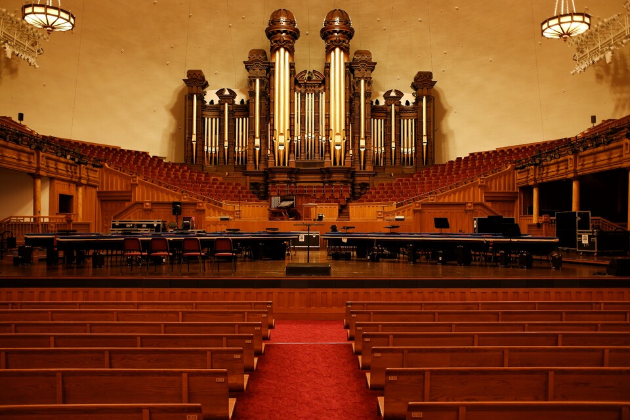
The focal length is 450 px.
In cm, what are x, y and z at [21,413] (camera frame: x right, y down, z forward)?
(-117, 81, 180)

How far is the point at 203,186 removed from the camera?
15141mm

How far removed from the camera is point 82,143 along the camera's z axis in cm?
1597

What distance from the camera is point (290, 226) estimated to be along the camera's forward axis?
12.4m

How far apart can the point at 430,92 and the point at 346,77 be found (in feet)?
11.0

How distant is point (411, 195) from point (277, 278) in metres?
8.98

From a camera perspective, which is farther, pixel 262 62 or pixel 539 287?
pixel 262 62

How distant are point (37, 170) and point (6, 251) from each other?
253 cm

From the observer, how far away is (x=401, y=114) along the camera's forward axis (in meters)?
17.8

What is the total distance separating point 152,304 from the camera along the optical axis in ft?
14.6

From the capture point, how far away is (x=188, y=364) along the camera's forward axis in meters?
2.63

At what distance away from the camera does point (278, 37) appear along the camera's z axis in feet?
56.5

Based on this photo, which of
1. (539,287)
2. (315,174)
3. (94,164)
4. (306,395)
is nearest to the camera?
(306,395)

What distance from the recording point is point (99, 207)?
1427cm

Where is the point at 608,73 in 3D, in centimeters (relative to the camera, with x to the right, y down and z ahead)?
(894, -416, 1378)

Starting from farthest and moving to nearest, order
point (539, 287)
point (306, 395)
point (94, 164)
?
point (94, 164) → point (539, 287) → point (306, 395)

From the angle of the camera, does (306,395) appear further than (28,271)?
No

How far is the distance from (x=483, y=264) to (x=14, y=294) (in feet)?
25.5

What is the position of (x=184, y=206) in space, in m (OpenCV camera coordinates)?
(-3.77, -0.10, 13.02)

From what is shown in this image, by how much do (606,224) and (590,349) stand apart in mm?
10524

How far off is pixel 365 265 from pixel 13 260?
663 cm

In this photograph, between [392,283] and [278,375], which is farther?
[392,283]

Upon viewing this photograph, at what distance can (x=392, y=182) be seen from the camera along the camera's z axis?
55.0ft
